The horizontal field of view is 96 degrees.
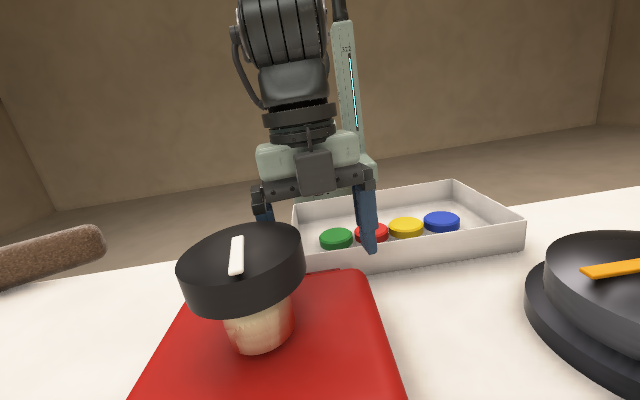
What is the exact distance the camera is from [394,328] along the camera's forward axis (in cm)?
32.0

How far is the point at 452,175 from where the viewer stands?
3488mm

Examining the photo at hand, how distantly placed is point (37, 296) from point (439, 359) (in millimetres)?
656

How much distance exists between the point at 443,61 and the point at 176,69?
401.6 cm

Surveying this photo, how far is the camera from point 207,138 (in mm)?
4620

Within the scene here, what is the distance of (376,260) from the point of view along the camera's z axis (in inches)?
16.02

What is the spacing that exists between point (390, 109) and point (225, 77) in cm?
258.9

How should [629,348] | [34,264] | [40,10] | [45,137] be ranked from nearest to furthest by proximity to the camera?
[629,348]
[34,264]
[40,10]
[45,137]

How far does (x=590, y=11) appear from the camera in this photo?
4265mm

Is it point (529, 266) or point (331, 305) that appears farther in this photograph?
point (529, 266)

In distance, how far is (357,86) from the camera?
1148mm

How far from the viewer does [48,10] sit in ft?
13.00

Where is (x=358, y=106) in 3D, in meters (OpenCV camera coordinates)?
(0.156, -0.380, 1.172)

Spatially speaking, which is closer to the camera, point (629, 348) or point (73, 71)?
point (629, 348)

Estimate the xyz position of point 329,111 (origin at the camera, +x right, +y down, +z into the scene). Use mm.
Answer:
(8, -77, 250)

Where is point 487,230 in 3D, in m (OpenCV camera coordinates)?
(0.232, 0.042, 0.399)

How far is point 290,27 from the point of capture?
0.719ft

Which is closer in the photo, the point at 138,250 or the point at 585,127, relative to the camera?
the point at 138,250

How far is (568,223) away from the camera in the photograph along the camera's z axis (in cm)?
46.5

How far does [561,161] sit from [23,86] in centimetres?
734.4

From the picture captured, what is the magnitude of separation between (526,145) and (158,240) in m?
5.02

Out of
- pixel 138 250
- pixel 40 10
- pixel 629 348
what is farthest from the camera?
pixel 40 10

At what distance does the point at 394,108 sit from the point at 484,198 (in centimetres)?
444.5
